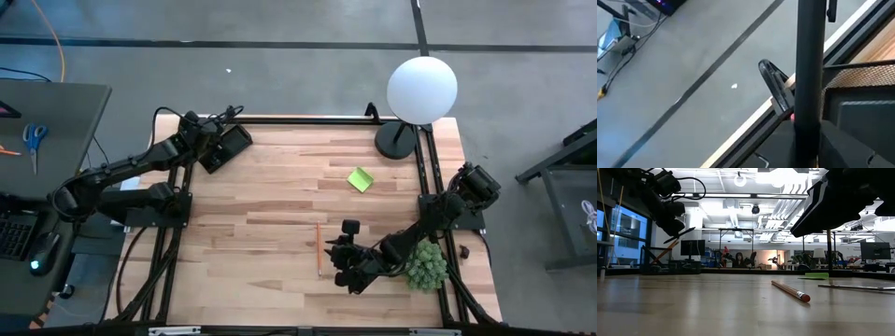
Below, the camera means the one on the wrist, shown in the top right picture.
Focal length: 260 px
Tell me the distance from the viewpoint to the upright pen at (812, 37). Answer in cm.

~8.9 centimetres.

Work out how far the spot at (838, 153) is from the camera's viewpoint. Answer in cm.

~7.4 centimetres.

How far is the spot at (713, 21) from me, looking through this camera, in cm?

~221.9 centimetres.

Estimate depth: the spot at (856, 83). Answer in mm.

~255 millimetres.

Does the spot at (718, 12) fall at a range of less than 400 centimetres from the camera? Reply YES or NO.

YES.

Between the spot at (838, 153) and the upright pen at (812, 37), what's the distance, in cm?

~3.9 centimetres.

